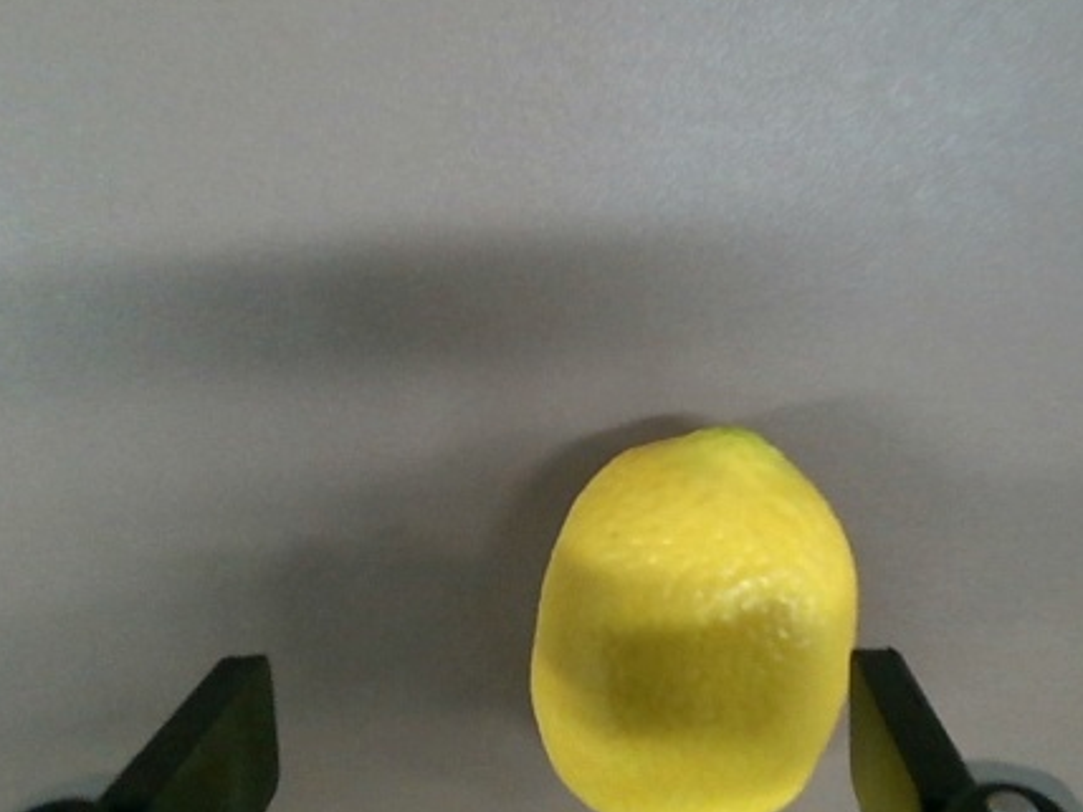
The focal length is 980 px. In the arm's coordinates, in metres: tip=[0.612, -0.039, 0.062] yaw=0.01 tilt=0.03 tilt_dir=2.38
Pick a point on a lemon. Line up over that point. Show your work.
Lemon: pixel (697, 633)
Spot straight below the gripper: (568, 640)
Error right in the picture ≈ 0.023 m
Error up in the picture ≈ 0.004 m
Picture right, in the arm's axes = (cos(yaw), sin(yaw)) = (cos(0.01), sin(0.01)) = (1.000, 0.010)
Picture up, in the arm's axes = (-sin(yaw), cos(yaw)) = (-0.010, 1.000)
Move = error right × picture right + error up × picture up = 0.023 × (1.000, 0.010) + 0.004 × (-0.010, 1.000) = (0.023, 0.004) m
Goal = tip + move = (0.612, -0.039) + (0.023, 0.004) = (0.635, -0.035) m
Distance to move = √(0.023² + 0.004²) = 0.023 m
Lined up already (within 0.02 m)? 0.023 ≥ 0.02, so no
